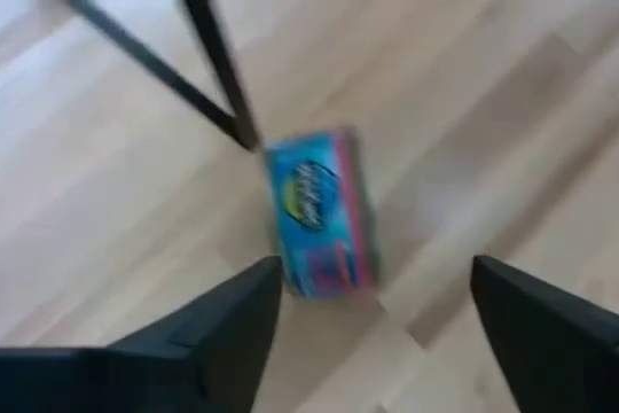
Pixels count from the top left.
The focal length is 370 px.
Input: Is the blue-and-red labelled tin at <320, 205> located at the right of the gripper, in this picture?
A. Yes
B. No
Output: B.
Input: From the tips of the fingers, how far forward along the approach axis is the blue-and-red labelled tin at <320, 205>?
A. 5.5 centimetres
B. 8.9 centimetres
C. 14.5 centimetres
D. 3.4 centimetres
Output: A.
